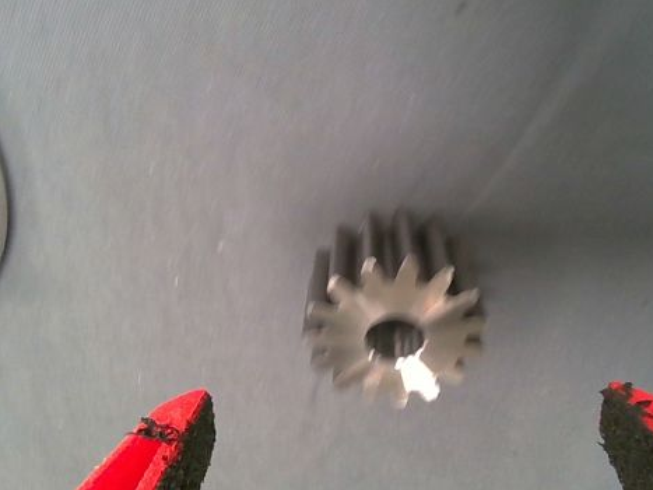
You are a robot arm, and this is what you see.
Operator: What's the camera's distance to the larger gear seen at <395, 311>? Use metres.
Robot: roughly 0.140 metres
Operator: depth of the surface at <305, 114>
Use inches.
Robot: roughly 5.7 inches
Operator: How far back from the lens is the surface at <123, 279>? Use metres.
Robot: roughly 0.175 metres
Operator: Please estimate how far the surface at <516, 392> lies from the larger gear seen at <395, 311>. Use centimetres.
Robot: roughly 8.3 centimetres
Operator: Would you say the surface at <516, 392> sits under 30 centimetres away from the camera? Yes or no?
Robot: yes
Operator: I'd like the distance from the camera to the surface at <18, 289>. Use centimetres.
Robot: roughly 17.9 centimetres
